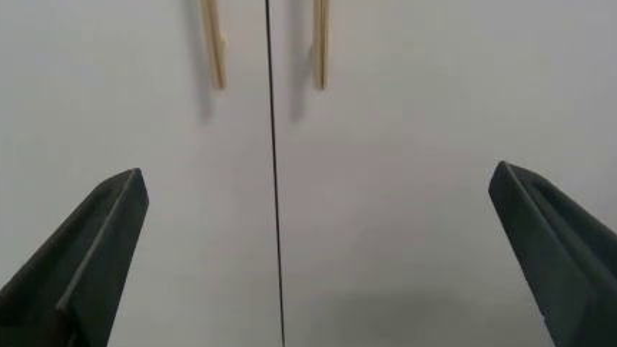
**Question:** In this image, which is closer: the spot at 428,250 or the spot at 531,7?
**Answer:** The spot at 531,7.

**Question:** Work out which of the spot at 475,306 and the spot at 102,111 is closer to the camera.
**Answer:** The spot at 102,111.

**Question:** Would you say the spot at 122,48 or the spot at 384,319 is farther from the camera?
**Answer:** The spot at 384,319.

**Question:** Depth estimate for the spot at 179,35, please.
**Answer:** 14.9 inches.

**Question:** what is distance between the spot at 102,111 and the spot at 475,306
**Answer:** 20.8 inches.

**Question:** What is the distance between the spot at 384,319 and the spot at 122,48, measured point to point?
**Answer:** 19.0 inches.

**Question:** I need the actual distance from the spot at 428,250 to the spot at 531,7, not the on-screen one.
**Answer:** 11.2 inches.

